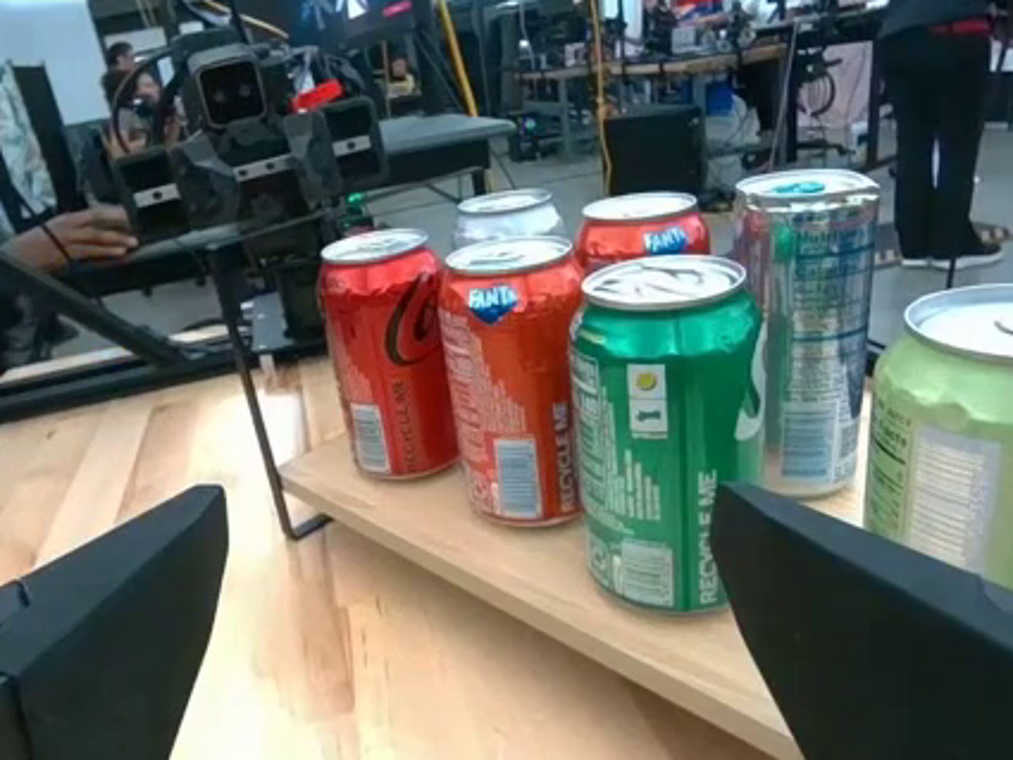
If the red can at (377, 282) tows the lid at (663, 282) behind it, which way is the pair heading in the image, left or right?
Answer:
Left
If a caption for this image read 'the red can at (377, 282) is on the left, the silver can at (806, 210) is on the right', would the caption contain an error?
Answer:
No
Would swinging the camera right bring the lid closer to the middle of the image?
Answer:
Yes
